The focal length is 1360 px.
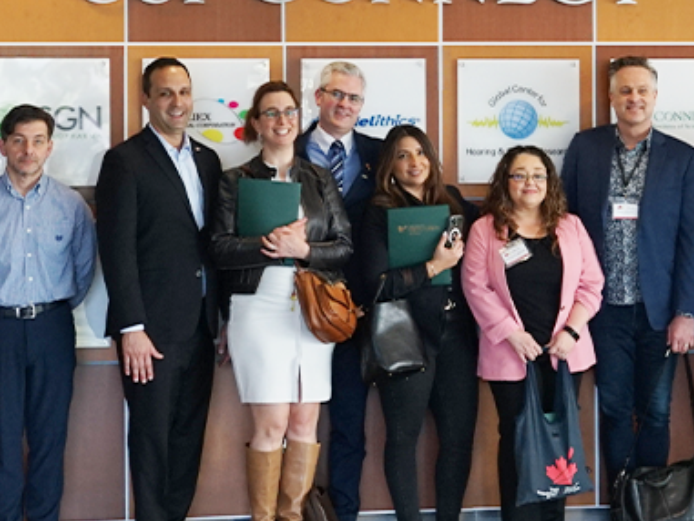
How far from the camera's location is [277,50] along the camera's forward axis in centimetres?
580

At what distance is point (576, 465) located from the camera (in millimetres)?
5317

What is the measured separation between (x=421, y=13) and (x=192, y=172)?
1.32m

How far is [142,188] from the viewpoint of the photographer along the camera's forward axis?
199 inches

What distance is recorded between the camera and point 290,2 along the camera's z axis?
5.80 meters

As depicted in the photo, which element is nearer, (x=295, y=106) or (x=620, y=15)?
(x=295, y=106)

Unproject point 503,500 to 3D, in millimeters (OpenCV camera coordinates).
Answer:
(616, 942, 5417)

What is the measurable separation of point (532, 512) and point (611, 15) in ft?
7.16

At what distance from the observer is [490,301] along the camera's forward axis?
5215 millimetres

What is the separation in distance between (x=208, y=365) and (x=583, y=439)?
1713mm

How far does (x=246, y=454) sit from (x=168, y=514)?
410 mm

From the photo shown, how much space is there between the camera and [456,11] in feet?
19.3

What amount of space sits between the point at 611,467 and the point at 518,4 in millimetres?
2017

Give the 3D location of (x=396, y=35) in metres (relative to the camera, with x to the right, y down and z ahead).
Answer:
(0.21, -0.97, 5.85)

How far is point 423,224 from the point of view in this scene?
5095mm

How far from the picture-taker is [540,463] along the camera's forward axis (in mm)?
5273

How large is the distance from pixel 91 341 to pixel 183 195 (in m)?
0.93

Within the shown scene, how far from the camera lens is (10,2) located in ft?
18.5

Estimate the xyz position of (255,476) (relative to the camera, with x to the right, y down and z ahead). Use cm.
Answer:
(-34, 81, 512)
